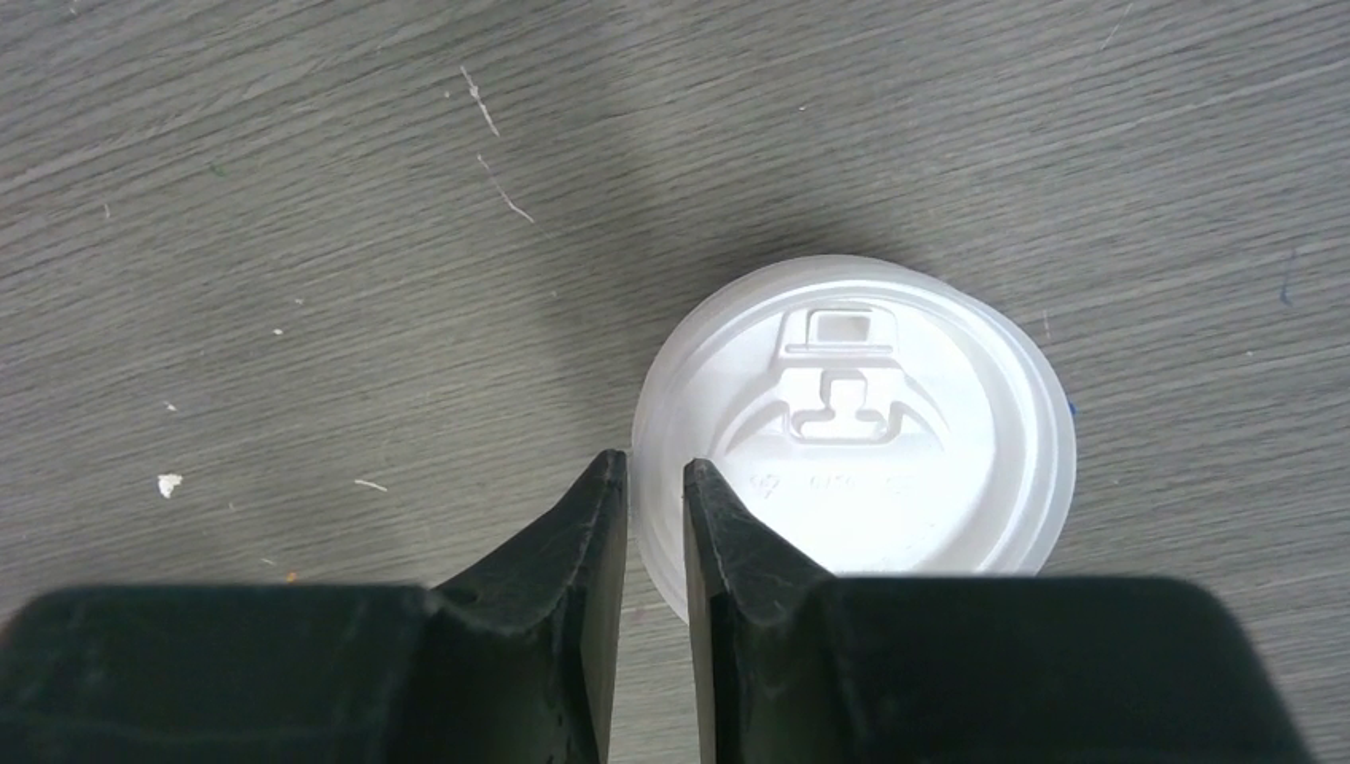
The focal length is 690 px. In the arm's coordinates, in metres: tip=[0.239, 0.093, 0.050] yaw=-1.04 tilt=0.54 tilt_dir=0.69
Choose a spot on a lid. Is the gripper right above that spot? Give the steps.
Lid: pixel (852, 422)
Where the gripper would land: (657, 456)
Offset right in the image ≈ 0.044 m
Offset up in the image ≈ 0.008 m
Image right, in the arm's axes = (cos(yaw), sin(yaw)) = (cos(-1.04), sin(-1.04)) = (0.506, -0.862)
Image up, in the arm's axes = (-sin(yaw), cos(yaw)) = (0.862, 0.506)
Move = offset right × image right + offset up × image up = 0.044 × (0.506, -0.862) + 0.008 × (0.862, 0.506) = (0.029, -0.034) m
Goal = tip + move = (0.239, 0.093) + (0.029, -0.034) = (0.268, 0.059) m
Distance to move = √(0.029² + (-0.034)²) = 0.045 m
Lined up (within 0.02 m)? 0.045 ≥ 0.02, so no
